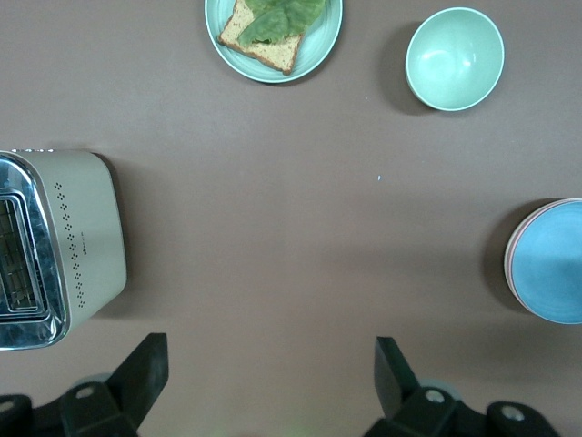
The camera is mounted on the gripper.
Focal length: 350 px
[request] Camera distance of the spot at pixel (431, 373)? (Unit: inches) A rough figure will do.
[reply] About 25 inches.
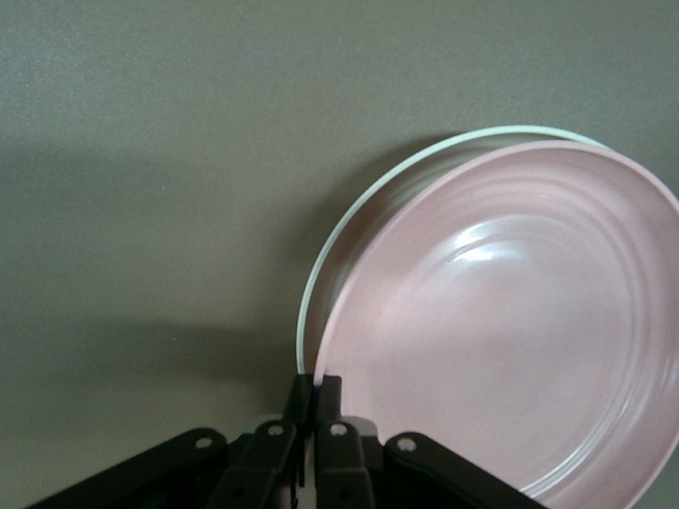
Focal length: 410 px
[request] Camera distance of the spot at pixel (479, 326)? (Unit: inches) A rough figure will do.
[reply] About 7 inches.
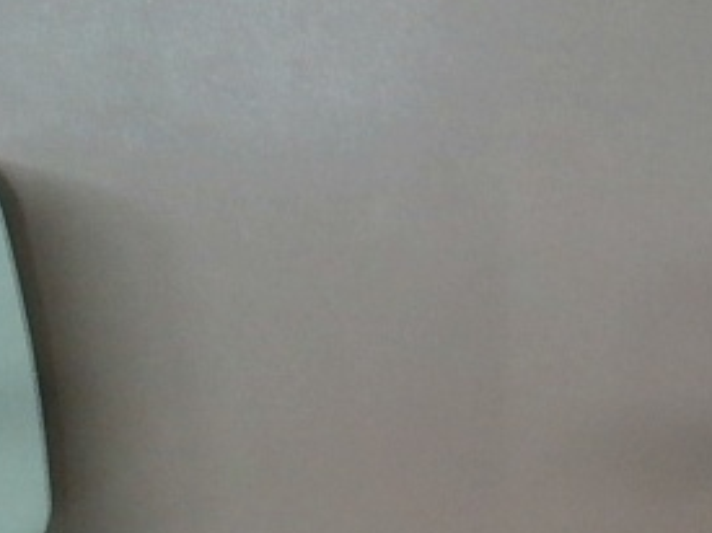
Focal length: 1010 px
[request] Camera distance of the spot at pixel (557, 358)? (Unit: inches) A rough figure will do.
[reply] About 22 inches.
